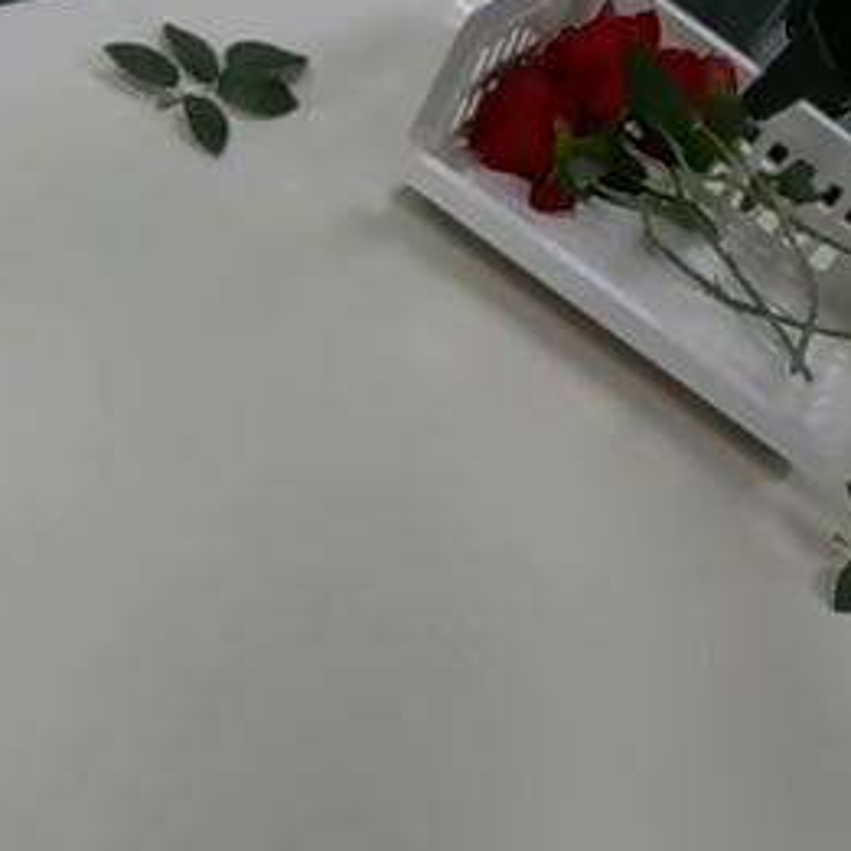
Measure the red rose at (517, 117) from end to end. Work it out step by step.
Actual size ~ 7.0 cm
Edges: (504, 169), (532, 65)
Size in pixels = sqrt((532 - 504)**2 + (169 - 65)**2) = 108 px
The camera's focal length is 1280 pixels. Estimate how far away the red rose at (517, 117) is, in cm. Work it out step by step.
Distance from the camera = focal length * actual size / size in pixels = 1280 * 7.0 / 108 = 83.0 cm
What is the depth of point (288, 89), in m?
0.83
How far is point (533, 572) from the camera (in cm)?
64.7
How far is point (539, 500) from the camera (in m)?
0.69
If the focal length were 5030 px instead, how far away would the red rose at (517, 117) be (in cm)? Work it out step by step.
Distance from the camera = focal length * actual size / size in pixels = 5030 * 7.0 / 108 = 326.0 cm
